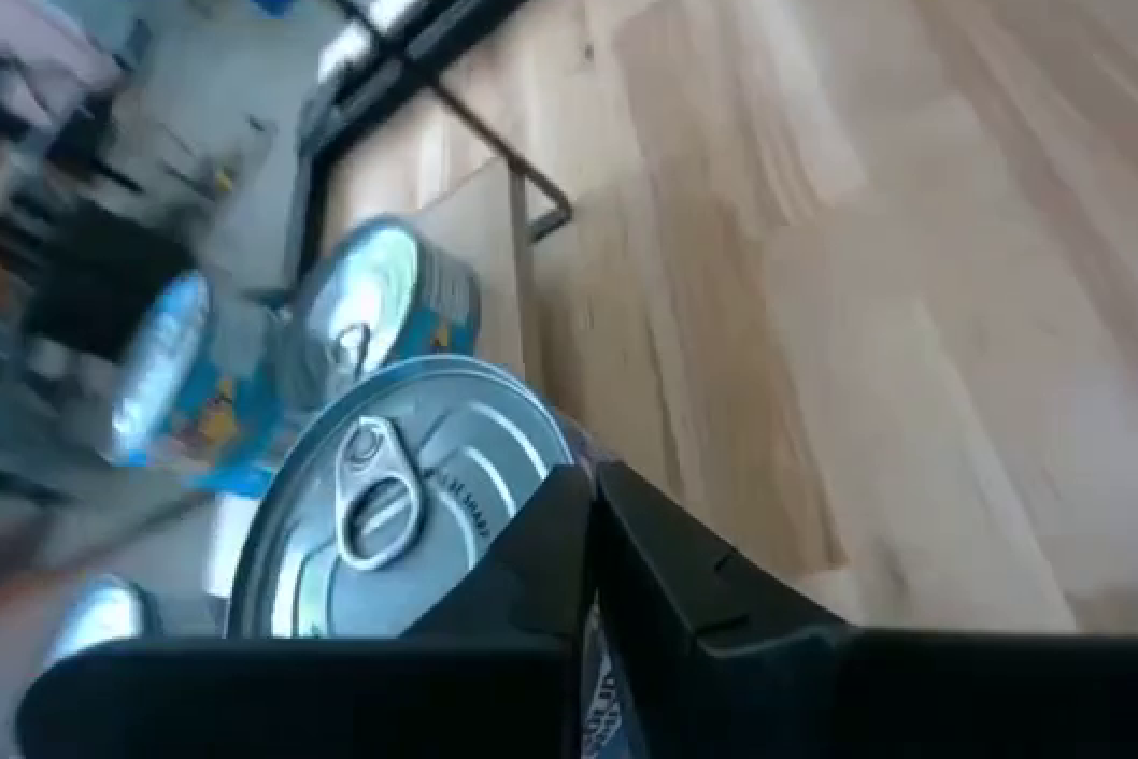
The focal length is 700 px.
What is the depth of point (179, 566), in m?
2.33
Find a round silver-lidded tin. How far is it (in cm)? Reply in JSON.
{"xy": [427, 454], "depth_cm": 13.7}
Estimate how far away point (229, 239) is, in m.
3.15
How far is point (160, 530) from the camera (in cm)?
253.9
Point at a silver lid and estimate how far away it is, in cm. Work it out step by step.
Pixel: (164, 349)
Opposite edges: (109, 459), (200, 276)
Size in pixels = √((200 − 109)² + (459 − 276)²) = 204 px
True size ≈ 8.5 cm
Distance = focal length × true size / size in pixels = 700 × 8.5 / 204 = 29.2 cm
